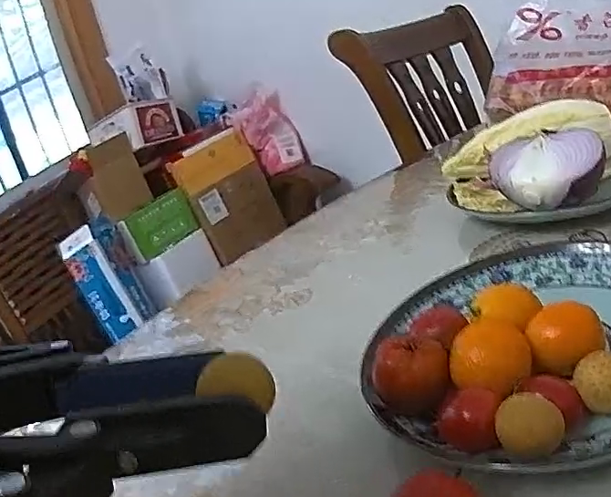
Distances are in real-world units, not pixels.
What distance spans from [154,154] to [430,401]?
6.207 feet

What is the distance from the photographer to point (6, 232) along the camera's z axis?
1.846 metres

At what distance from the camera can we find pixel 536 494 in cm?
17.3

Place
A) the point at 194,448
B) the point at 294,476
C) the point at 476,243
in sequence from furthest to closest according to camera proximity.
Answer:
the point at 476,243 > the point at 294,476 > the point at 194,448

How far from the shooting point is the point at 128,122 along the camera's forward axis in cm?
185.9

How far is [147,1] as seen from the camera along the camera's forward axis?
7.195 ft

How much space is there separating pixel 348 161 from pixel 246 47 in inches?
23.00

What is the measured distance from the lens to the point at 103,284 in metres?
1.576

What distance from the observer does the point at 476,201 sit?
0.417 meters

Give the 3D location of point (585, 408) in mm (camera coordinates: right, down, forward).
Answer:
(106, 59, 188)

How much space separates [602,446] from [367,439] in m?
0.107

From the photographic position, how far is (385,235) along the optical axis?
1.537ft

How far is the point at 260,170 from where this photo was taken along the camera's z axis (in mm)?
1987

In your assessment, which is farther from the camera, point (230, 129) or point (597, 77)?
point (230, 129)

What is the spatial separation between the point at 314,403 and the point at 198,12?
208.5 centimetres

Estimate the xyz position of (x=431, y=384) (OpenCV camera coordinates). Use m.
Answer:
(0.050, 0.053, 0.213)

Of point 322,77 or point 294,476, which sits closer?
point 294,476
